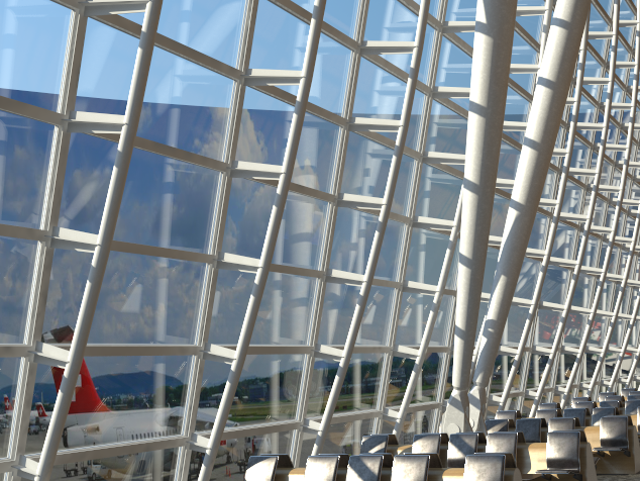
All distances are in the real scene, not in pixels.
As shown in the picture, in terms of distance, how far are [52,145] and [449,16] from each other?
9415mm

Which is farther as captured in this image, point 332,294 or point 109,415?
point 332,294

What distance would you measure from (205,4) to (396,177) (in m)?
3.89

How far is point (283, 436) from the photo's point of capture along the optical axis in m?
12.7

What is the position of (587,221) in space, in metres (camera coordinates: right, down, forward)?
(6.42, -0.43, 22.02)

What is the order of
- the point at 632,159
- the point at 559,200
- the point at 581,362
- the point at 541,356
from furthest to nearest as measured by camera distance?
1. the point at 632,159
2. the point at 581,362
3. the point at 541,356
4. the point at 559,200

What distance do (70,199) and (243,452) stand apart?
4.78 metres

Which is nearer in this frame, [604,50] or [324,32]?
[324,32]

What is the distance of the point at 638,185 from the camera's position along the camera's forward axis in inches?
1207

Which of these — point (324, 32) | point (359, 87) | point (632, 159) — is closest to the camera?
point (324, 32)

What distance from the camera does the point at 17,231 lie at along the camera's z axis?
8.05m

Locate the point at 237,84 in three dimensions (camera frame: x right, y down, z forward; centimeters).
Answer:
(-100, -188, 1082)

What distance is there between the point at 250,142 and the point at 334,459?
403 centimetres

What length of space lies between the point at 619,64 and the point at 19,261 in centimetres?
2033

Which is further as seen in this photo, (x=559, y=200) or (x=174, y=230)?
(x=559, y=200)

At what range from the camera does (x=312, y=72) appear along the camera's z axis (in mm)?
10338

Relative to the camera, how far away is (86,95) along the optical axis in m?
8.72

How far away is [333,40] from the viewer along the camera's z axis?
12657mm

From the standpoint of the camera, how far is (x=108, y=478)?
9589 mm

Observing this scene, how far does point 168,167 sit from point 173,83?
3.02ft

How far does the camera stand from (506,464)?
9.32 meters

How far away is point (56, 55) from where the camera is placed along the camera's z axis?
8.34 meters

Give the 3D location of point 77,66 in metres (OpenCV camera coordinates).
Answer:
(-2.33, -1.67, 8.47)
